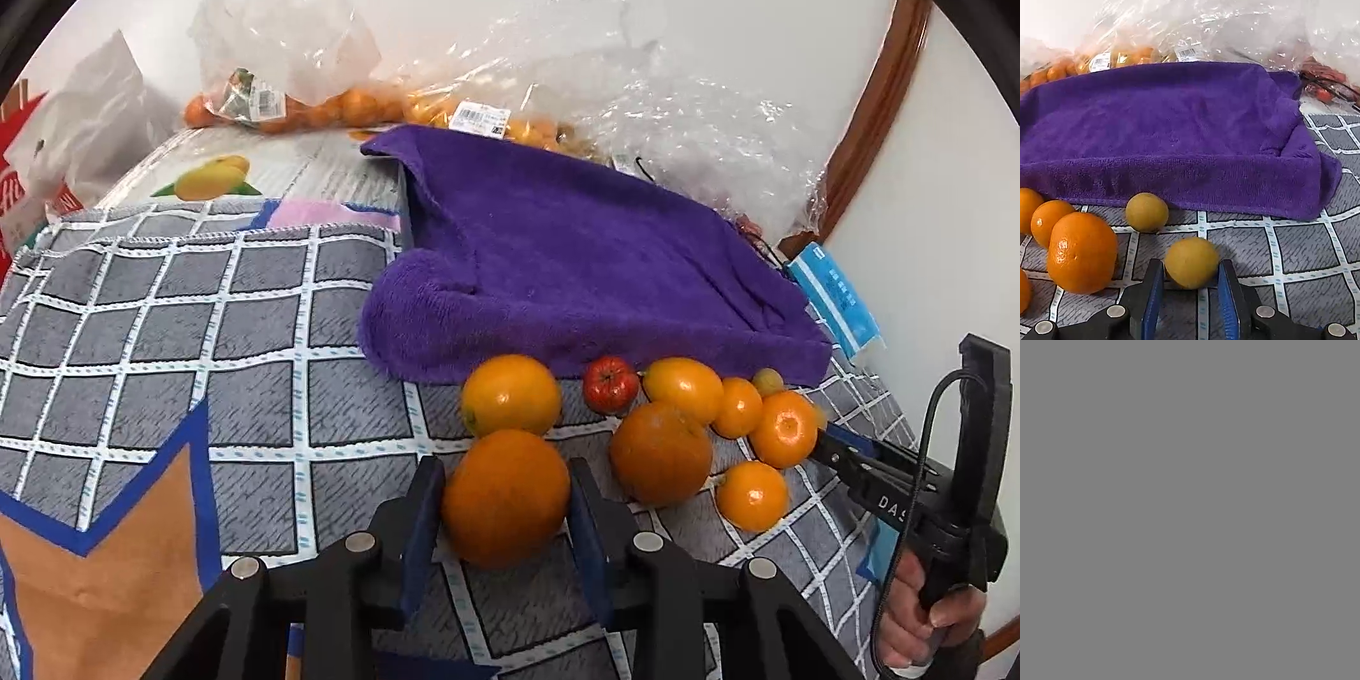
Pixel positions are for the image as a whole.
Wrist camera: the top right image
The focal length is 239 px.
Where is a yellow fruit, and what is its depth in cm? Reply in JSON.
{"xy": [1191, 261], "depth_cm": 10.7}
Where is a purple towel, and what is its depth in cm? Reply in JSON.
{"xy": [1155, 136], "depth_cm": 20.7}
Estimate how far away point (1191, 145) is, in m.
0.194
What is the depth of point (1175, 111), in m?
0.236
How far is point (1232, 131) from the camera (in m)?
0.203
